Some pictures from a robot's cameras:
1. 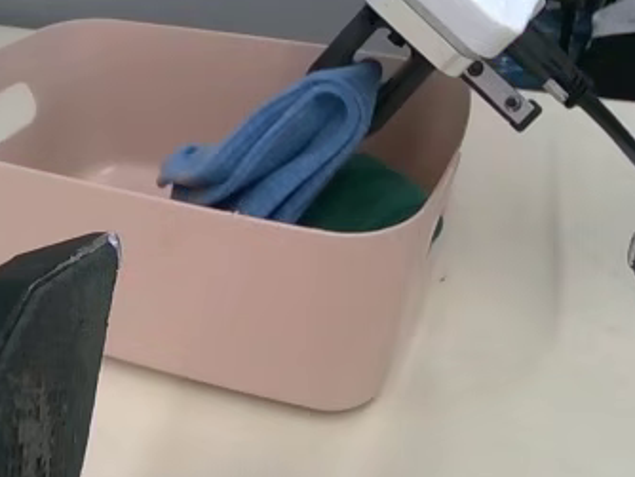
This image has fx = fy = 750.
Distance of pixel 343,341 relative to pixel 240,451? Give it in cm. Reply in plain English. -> Straight-line distance, pixel 240,451 to pixel 343,341: 6.5 centimetres.
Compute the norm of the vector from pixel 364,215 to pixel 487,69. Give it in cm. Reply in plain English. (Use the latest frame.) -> In the real scene, pixel 364,215 and pixel 487,69 are separated by 9.1 centimetres, point to point.
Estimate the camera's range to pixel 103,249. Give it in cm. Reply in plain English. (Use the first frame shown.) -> The estimated depth of pixel 103,249 from the camera is 9.5 centimetres.
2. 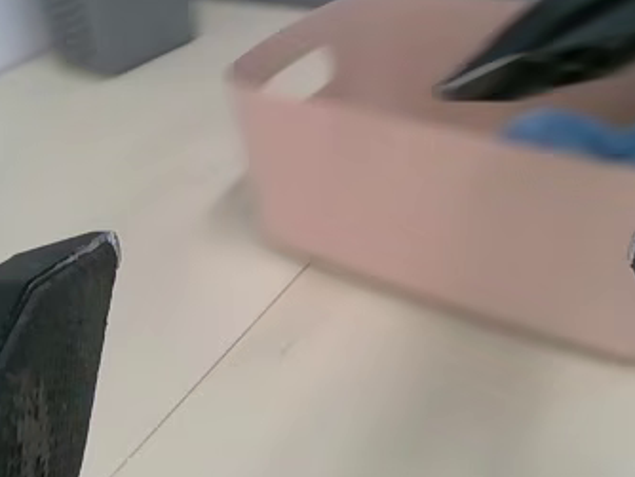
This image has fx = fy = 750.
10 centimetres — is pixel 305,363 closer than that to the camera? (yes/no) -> no
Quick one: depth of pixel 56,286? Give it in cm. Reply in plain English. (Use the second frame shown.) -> From where the picture was taken, pixel 56,286 is about 7.9 centimetres away.
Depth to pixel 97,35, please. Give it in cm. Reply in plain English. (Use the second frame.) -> The distance from the camera to pixel 97,35 comes out to 61.3 centimetres.
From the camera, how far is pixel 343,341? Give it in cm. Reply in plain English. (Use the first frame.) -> The depth of pixel 343,341 is 27.3 centimetres.
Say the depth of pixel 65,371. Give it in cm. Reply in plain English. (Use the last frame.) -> The distance between the lens and pixel 65,371 is 8.1 centimetres.
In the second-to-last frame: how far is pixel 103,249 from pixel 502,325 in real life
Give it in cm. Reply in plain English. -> The estimated distance from pixel 103,249 to pixel 502,325 is 29.3 centimetres.
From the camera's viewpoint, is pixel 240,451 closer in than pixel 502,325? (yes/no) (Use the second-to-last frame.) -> yes
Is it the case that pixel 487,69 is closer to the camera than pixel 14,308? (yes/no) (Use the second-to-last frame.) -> no
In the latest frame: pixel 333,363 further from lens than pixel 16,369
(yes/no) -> yes
